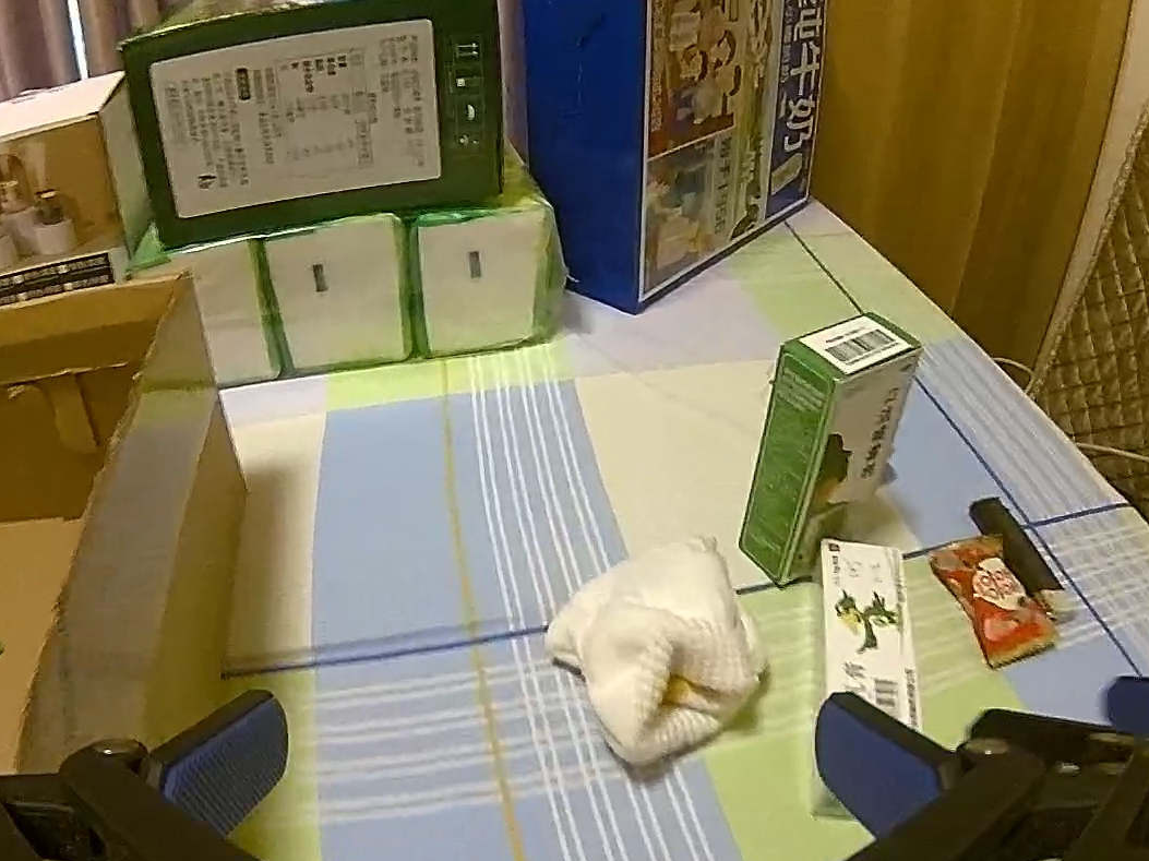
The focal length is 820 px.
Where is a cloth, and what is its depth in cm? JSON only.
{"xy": [662, 647], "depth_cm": 28.0}
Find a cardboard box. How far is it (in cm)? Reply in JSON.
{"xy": [299, 96], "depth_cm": 37.8}
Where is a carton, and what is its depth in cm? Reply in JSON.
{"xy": [838, 396], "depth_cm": 29.2}
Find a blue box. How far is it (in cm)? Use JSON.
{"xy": [674, 81], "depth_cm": 45.5}
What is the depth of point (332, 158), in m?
0.407
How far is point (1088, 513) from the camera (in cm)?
39.8
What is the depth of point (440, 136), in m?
0.413
